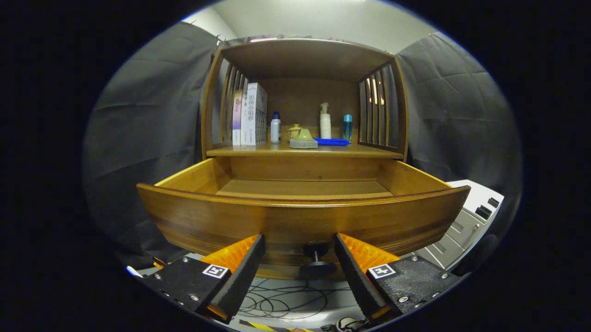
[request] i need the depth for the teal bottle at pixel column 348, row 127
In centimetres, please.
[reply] 55.9 cm.
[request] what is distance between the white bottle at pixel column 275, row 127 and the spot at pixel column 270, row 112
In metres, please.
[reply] Estimated: 0.167 m.
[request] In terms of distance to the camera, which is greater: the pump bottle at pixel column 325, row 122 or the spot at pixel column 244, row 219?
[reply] The pump bottle at pixel column 325, row 122 sits farther back.
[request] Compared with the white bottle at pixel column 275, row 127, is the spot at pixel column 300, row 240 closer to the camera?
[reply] yes
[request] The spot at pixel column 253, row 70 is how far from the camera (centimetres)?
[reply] About 47.4 cm from the camera.
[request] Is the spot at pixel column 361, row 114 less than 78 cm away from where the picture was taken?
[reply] yes
